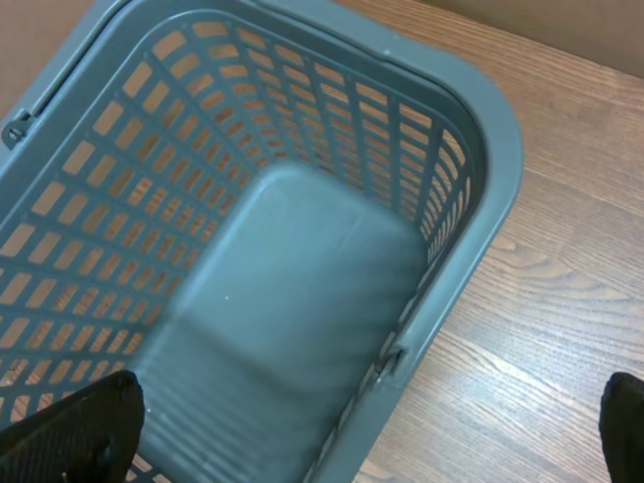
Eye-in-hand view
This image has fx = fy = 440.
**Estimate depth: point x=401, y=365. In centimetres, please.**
Somewhere near 20.5 centimetres.

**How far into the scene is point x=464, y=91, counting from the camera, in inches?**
Around 9.2 inches.

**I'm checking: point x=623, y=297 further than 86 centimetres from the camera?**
No.

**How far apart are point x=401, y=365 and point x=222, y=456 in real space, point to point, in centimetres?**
Approximately 35.2 centimetres.

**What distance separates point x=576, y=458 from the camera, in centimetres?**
It's 41.7 centimetres away.

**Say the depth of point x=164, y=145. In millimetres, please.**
Around 376 millimetres.

